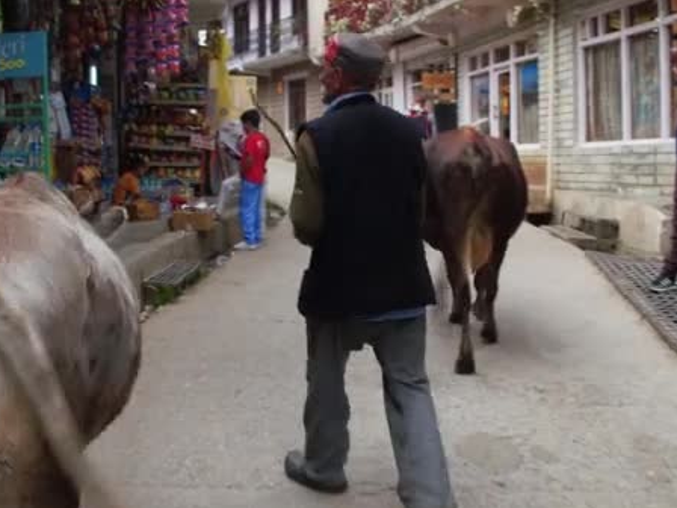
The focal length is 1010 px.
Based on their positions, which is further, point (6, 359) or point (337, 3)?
point (337, 3)

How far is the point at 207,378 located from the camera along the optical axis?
6143mm

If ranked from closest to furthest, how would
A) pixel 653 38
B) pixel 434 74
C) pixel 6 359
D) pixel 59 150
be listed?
pixel 6 359, pixel 59 150, pixel 653 38, pixel 434 74

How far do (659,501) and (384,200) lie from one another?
175 cm

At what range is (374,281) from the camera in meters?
3.86

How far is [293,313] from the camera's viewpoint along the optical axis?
8.13 metres

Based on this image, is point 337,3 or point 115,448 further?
point 337,3

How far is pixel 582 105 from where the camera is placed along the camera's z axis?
14.8 m

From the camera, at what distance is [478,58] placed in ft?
65.3

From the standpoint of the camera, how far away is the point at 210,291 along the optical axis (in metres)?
9.22

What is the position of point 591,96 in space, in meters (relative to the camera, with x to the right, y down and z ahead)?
(3.68, -2.29, 14.64)

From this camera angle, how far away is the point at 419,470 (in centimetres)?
381

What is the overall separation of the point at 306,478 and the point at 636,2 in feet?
34.7

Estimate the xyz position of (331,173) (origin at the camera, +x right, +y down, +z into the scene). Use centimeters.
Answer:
(-3, -31, 388)

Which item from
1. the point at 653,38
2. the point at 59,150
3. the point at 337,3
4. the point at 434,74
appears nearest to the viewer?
the point at 59,150

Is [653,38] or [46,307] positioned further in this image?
[653,38]

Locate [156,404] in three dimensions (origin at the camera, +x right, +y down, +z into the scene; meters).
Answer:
(-1.01, 0.84, 5.60)

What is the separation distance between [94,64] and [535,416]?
8914 millimetres

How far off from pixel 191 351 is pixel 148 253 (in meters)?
2.53

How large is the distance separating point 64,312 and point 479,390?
3.70 m

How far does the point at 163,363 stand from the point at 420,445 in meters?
3.07

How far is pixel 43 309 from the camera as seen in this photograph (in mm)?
2421

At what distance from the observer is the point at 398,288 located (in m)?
3.88
